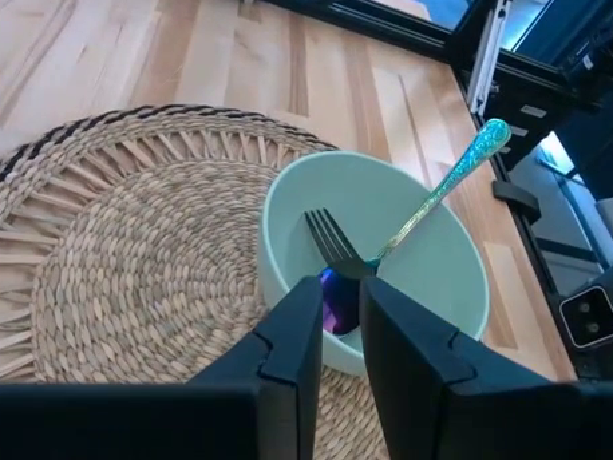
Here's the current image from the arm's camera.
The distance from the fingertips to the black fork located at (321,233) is 202 millimetres.
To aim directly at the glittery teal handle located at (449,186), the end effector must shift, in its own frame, down.
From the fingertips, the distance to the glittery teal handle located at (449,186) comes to 225 millimetres.
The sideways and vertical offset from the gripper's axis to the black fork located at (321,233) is 2 millimetres to the right and 57 millimetres down.
